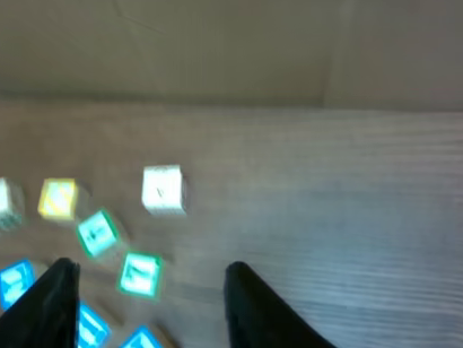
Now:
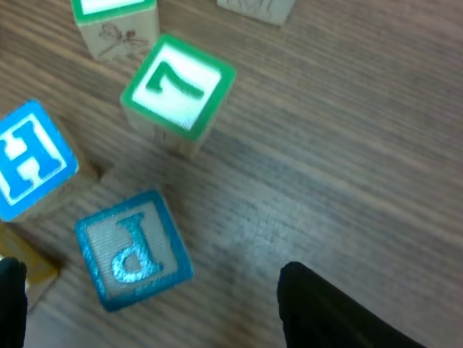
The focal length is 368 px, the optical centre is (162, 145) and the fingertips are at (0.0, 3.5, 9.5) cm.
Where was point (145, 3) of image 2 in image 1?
[114, 239]
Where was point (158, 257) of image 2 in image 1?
out of view
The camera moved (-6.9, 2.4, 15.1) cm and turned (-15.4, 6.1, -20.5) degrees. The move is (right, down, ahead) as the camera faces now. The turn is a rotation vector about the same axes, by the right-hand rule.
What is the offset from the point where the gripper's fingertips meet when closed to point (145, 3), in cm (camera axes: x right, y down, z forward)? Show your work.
In image 1: (114, 239)
Lens distortion: small
Without the rotation = (114, 239) rotated by (15.4, -6.1, 20.5) degrees = (63, 112)
Parallax in y = 112 - 3 = 109 px
Pixels from centre = 112 - 145 = -33 px
Depth = (focal length * move down - pixels from centre * move ahead) / parallax = (368 * 2.4 - (-33) * 15.1) / 109 = (883.2 - (-498.3)) / 109 = 1381.5 / 109 = 12.7 cm
Right of the camera = (x - centre x) * depth / focal length = (145 - 162) * 12.7 / 368 = -0.6 cm
Down from the camera = (y - centre y) * depth / focal length = (3 - 145) * 12.7 / 368 = -4.9 cm
Offset = (right, down, depth) - fingertips = (-0.6, -4.9, 12.7) - (0.0, 3.5, 9.5) = (-0.6, -8.4, 3.2) cm
Is that point where the fingertips would close? no
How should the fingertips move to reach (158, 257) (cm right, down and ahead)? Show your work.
In image 1: out of view, so can't triangulate
Depth ~ 11.1 cm
Right of the camera = (x - centre x) * depth / focal length = (158 - 162) * 11.1 / 368 = -0.1 cm
Down from the camera = (y - centre y) * depth / focal length = (257 - 145) * 11.1 / 368 = 3.4 cm
Offset = (right, down, depth) - fingertips = (-0.1, 3.4, 11.1) - (0.0, 3.5, 9.5) = (-0.1, -0.1, 1.6) cm
Is that point where the fingertips would close? no
